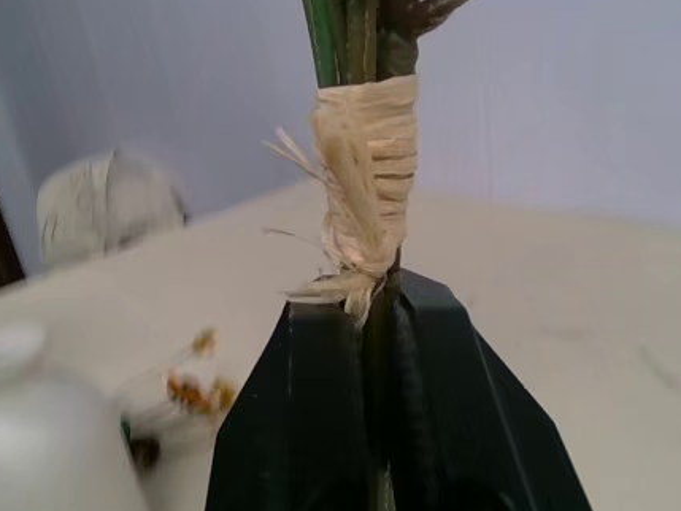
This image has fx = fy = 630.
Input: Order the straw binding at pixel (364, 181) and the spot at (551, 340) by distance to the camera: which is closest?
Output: The straw binding at pixel (364, 181), it seems.
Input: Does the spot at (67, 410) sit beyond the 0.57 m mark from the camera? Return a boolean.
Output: false
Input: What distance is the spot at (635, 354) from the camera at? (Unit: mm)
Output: I'd say 423 mm.
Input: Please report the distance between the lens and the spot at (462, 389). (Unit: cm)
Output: It's 6.7 cm away.
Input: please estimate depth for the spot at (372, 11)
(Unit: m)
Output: The camera is 0.081 m from the spot at (372, 11).
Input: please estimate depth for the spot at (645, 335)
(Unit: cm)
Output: Maybe 44.2 cm.
